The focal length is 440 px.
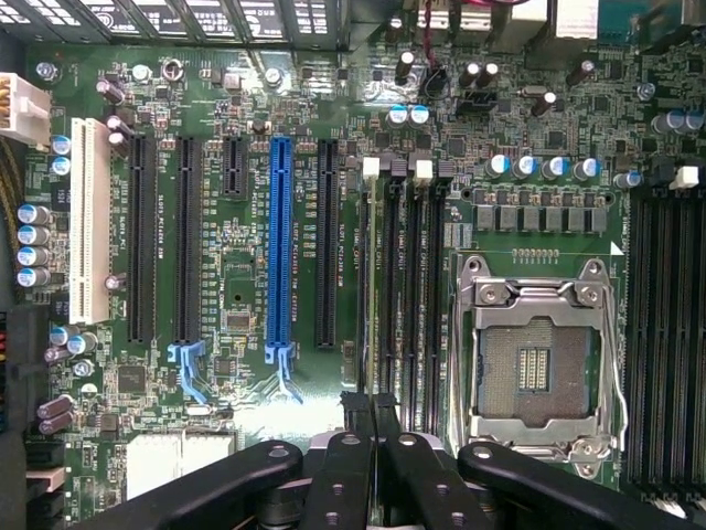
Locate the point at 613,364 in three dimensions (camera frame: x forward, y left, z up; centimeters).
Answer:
(19.6, -11.9, -4.3)

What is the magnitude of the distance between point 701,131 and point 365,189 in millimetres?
161

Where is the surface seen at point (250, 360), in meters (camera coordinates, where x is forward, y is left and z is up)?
(0.196, 0.046, -0.041)

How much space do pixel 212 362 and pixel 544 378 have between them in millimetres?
151

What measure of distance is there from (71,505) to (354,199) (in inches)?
7.46

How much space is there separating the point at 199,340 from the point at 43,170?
0.103m

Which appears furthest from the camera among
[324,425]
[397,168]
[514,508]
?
[324,425]

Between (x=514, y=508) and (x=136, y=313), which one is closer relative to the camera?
(x=514, y=508)

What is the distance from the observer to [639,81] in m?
0.199

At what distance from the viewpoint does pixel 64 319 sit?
7.49 inches

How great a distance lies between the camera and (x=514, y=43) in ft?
0.617

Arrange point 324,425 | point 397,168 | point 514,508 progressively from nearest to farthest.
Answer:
point 514,508 → point 397,168 → point 324,425

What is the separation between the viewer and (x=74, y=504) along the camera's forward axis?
196 mm

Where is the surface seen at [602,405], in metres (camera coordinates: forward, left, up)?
(0.198, -0.115, -0.062)

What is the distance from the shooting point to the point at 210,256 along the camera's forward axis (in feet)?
0.640

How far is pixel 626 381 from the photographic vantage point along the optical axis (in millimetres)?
199

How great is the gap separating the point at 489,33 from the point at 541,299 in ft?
0.388

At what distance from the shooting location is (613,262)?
20.0 centimetres

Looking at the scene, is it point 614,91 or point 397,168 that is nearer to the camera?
point 397,168

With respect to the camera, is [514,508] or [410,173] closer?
[514,508]

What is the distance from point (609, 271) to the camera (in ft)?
0.656

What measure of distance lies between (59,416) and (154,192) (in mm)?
107

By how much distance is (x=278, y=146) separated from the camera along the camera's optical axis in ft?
0.611
